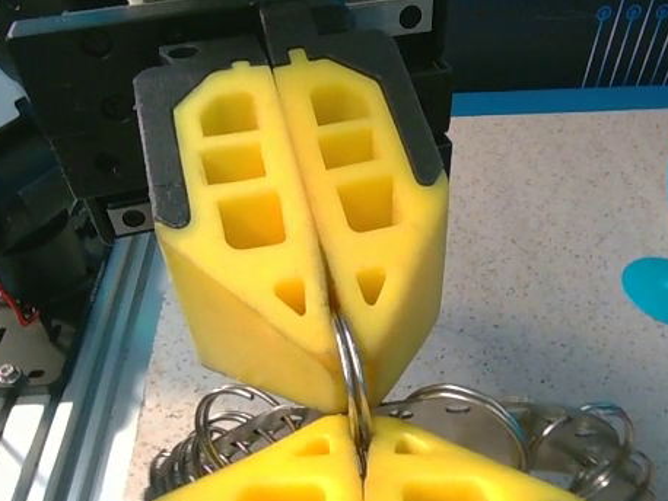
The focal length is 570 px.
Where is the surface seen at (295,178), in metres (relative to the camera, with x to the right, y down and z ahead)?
(-0.007, -0.012, 0.098)

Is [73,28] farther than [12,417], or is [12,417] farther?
[12,417]

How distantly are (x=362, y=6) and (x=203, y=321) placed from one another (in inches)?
3.44

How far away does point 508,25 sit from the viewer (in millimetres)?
660

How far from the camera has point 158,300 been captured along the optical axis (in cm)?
46.4

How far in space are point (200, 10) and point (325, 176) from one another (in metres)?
0.053

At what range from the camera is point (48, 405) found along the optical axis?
0.389m

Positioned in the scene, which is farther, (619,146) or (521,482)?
(619,146)

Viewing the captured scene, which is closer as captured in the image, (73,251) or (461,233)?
(73,251)

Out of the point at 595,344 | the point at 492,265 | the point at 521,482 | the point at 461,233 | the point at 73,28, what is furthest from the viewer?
the point at 461,233

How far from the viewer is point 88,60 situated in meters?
0.122

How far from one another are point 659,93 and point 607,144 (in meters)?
0.173

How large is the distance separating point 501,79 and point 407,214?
2.228 feet

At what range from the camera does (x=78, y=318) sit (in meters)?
0.430

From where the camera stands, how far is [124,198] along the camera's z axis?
15.1 centimetres

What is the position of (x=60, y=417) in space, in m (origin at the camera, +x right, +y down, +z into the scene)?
(-0.180, 0.110, 0.383)

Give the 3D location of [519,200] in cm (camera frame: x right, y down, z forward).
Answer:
(17.9, -4.8, 54.1)

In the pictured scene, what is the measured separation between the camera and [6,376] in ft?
1.277

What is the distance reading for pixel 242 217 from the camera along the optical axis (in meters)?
0.098

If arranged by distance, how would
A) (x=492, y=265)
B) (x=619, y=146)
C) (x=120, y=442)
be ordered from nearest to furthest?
(x=120, y=442)
(x=492, y=265)
(x=619, y=146)

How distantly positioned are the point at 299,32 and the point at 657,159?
1.927ft

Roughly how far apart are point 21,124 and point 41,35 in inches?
11.08

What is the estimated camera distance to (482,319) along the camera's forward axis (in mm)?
435
